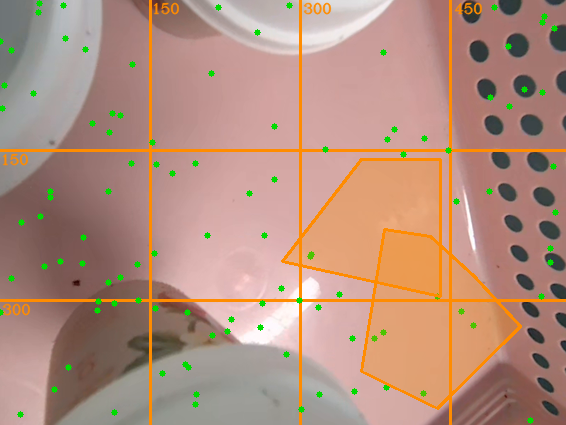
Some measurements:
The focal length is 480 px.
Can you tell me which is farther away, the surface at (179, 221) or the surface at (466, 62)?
Checking the surface at (179, 221) against the surface at (466, 62), the farther from the camera turns out to be the surface at (466, 62).
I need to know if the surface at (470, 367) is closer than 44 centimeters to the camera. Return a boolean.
true
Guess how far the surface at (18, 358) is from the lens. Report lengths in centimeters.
Along the camera's viewing axis, the surface at (18, 358) is 14.3 centimeters out.
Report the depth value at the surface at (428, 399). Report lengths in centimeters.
The distance from the camera to the surface at (428, 399) comes out to 24.7 centimeters.
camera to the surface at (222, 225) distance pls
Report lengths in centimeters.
The depth of the surface at (222, 225) is 17.4 centimeters.
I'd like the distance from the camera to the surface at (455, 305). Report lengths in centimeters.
The surface at (455, 305) appears at a camera distance of 24.4 centimeters.
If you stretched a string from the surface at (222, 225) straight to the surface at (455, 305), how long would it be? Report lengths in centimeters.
The straight-line distance between the surface at (222, 225) and the surface at (455, 305) is 13.1 centimeters.
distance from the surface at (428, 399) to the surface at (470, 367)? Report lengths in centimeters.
From the surface at (428, 399) to the surface at (470, 367) it is 2.9 centimeters.
